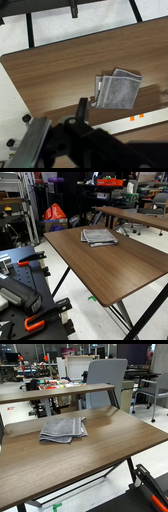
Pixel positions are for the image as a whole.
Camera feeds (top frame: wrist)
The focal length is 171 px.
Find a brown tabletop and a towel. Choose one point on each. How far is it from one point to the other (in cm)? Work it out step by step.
Brown tabletop: pixel (62, 67), depth ≈ 65.3 cm
Towel: pixel (120, 92), depth ≈ 75.8 cm
Difference across the image ≈ 25.0 cm
Depth difference = 75.8 − 65.3 = 10.5 cm
Total distance = √(difference across the image² + depth difference²) = √(25.0² + 10.5²) = 27.1 cm
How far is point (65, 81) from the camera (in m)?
0.690
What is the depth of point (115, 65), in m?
0.682
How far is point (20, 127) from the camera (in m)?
1.680
